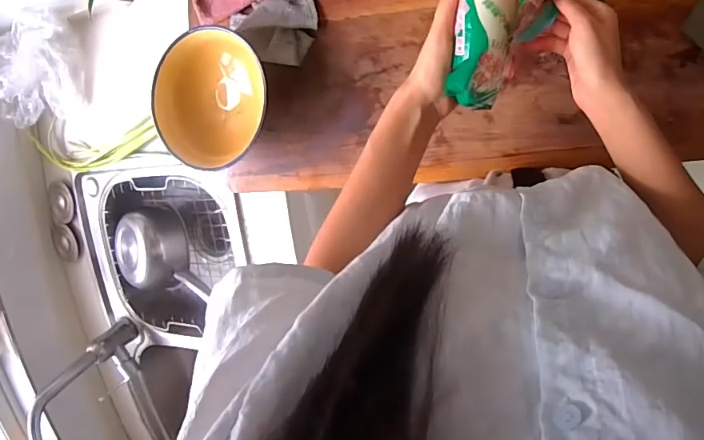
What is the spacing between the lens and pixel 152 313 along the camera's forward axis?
88.7 cm

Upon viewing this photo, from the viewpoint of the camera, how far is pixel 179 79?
1.946ft

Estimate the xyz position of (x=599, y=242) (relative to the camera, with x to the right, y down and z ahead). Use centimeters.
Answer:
(13.9, 1.6, 25.4)

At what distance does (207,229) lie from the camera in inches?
36.59

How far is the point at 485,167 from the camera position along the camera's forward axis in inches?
22.40

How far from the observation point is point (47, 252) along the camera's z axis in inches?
33.24

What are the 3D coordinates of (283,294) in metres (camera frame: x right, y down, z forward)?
(-0.047, 0.051, 0.332)

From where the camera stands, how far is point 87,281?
2.892ft

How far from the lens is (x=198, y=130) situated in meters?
0.609

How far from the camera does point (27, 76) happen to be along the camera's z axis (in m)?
0.680

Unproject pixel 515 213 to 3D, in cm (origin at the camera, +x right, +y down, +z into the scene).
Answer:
(10.8, -0.3, 31.6)

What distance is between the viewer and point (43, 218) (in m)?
0.846

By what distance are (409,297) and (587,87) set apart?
232 millimetres

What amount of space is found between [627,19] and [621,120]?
244mm
